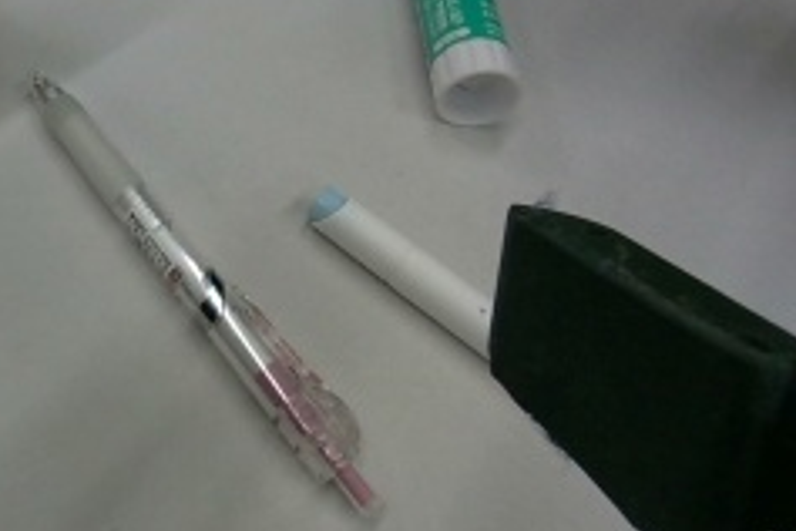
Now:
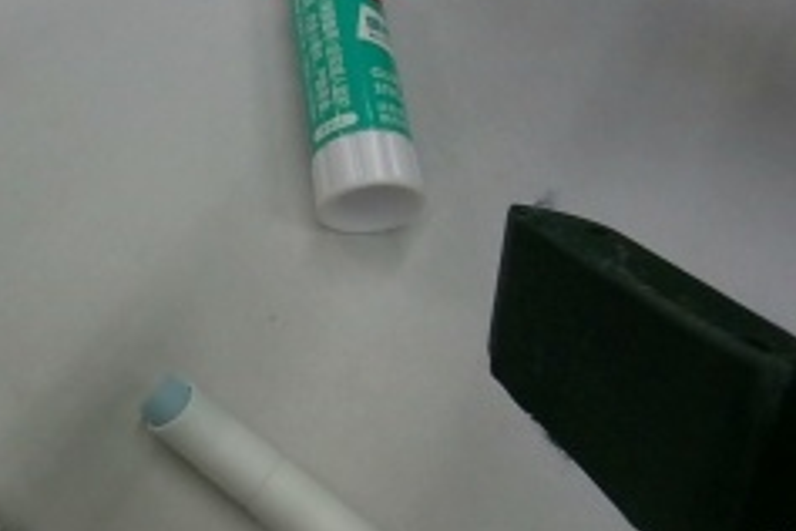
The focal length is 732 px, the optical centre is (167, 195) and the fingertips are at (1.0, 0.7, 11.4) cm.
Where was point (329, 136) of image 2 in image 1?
[447, 44]
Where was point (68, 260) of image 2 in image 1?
[246, 120]
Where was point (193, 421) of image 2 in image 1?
[345, 218]
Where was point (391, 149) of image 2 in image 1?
[496, 49]
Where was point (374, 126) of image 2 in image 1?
[483, 36]
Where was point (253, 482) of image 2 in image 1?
[391, 260]
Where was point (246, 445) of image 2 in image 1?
[386, 234]
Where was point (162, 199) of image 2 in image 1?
[315, 89]
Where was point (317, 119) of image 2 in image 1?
[437, 35]
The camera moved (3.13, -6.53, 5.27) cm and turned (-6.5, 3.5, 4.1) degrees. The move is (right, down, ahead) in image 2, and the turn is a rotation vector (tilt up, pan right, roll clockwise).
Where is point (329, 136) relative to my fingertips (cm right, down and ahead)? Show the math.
Match in image 1: (447, 44)
Lens distortion: small
Corrected for the turn = (447, 44) rotated by (6.5, -3.5, -4.1) degrees = (390, -59)
Parallax in y = -59 − 136 = -195 px
Pixels from centre = -59 − 195 = -254 px
Depth = (focal length × move down − pixels from centre × move ahead) ÷ parallax = (732 × (-6.53) − (-254) × 5.27) ÷ (-195) = (-4779.96 − (-1338.58)) ÷ (-195) = -3441.38 ÷ (-195) = 17.6 cm
Right of the camera = (x − centre x) × depth ÷ focal length = (329 − 167) × 17.6 ÷ 732 = 3.9 cm
Down from the camera = (y − centre y) × depth ÷ focal length = (136 − 195) × 17.6 ÷ 732 = -1.4 cm
Offset = (right, down, depth) − fingertips = (3.9, -1.4, 17.6) − (1.0, 0.7, 11.4) = (2.9, -2.1, 6.2) cm
Would the fingertips close on that exact spot? no
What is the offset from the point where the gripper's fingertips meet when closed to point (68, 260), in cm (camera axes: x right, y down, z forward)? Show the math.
Match in image 1: (246, 120)
Lens distortion: small
Corrected for the turn = (246, 120) rotated by (6.5, -3.5, -4.1) degrees = (193, 31)
Parallax in y = 31 − 260 = -229 px
Pixels from centre = 31 − 195 = -164 px
Depth = (focal length × move down − pixels from centre × move ahead) ÷ parallax = (732 × (-6.53) − (-164) × 5.27) ÷ (-229) = (-4779.96 − (-864.28)) ÷ (-229) = -3915.68 ÷ (-229) = 17.1 cm
Right of the camera = (x − centre x) × depth ÷ focal length = (68 − 167) × 17.1 ÷ 732 = -2.3 cm
Down from the camera = (y − centre y) × depth ÷ focal length = (260 − 195) × 17.1 ÷ 732 = 1.5 cm
Offset = (right, down, depth) − fingertips = (-2.3, 1.5, 17.1) − (1.0, 0.7, 11.4) = (-3.3, 0.8, 5.7) cm
Would the fingertips close on that exact spot? no
